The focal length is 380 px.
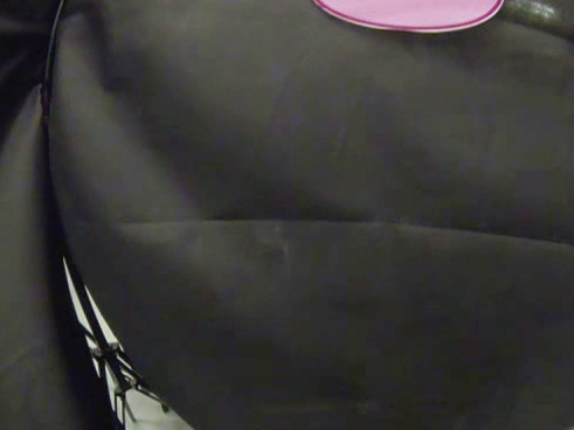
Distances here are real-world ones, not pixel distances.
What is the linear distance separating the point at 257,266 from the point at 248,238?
45 millimetres

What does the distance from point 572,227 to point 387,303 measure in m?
0.315

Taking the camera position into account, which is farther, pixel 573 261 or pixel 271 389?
pixel 271 389

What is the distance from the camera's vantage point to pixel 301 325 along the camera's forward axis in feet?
1.700

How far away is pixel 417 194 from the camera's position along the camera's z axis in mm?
458

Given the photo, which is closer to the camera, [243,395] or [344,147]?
[344,147]

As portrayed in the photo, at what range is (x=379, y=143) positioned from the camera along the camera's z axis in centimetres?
44.5

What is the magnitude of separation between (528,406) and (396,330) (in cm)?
40.8

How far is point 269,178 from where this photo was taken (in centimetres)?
46.6

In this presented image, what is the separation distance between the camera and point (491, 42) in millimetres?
383

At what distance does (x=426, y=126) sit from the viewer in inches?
17.01

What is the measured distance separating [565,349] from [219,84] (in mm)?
747

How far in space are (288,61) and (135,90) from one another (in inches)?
7.75

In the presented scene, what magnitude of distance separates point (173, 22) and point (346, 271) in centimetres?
45.3

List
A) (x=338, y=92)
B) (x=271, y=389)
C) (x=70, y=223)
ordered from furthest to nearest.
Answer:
(x=271, y=389)
(x=70, y=223)
(x=338, y=92)

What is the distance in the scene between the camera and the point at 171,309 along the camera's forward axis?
51.0cm

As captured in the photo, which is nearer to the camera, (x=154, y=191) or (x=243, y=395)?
(x=154, y=191)

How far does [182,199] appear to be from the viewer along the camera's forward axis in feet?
1.540

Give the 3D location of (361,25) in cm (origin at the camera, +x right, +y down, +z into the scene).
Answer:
(7.6, -27.6, 40.9)

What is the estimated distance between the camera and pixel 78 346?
49.8cm

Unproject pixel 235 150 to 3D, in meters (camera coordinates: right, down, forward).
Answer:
(-0.065, -0.092, 0.456)

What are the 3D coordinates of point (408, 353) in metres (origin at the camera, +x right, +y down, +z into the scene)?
(0.188, 0.247, 0.527)

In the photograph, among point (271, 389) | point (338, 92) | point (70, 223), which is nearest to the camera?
point (338, 92)
